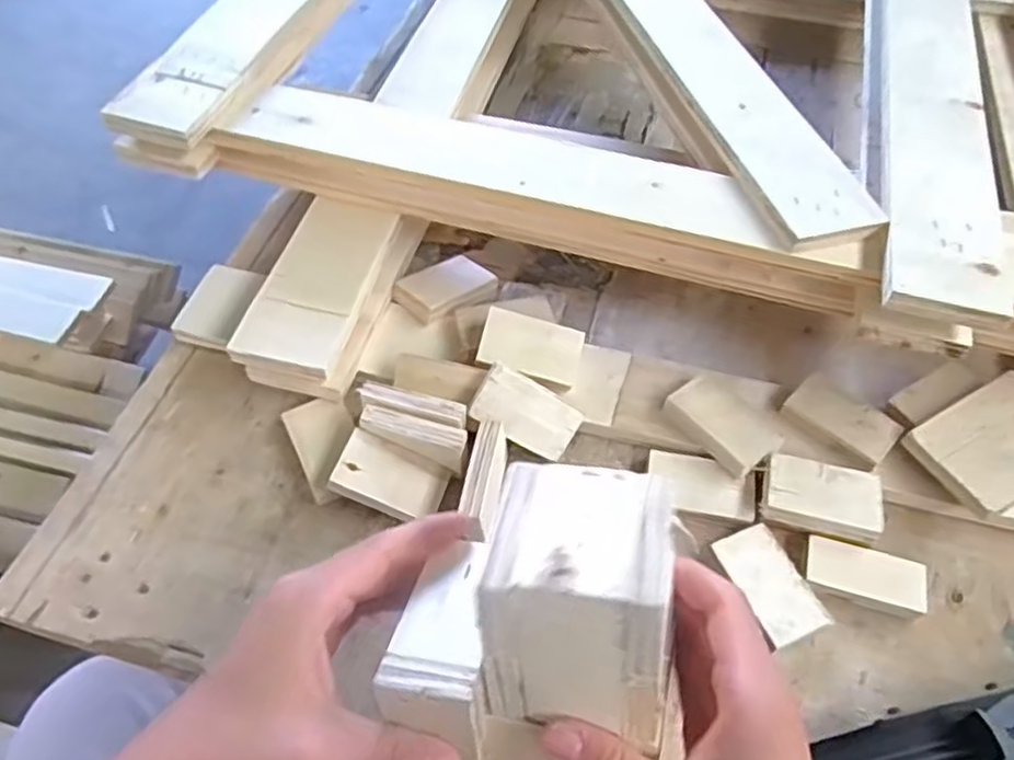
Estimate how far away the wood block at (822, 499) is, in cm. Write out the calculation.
Opposite edges: (763, 486), (884, 512)
Real span ≈ 8.1 cm
Span in the image = sqrt((884 - 763)^2 + (512 - 486)^2) = 124 px
Focal length ≈ 750 px
Depth = focal length * real span / span in the image = 750 * 8.1 / 124 = 49.0 cm
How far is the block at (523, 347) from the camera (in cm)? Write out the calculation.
Opposite edges: (482, 333), (579, 362)
Real span ≈ 7.3 cm
Span in the image = sqrt((579 - 482)^2 + (362 - 333)^2) = 101 px
Depth = focal length * real span / span in the image = 750 * 7.3 / 101 = 54.2 cm
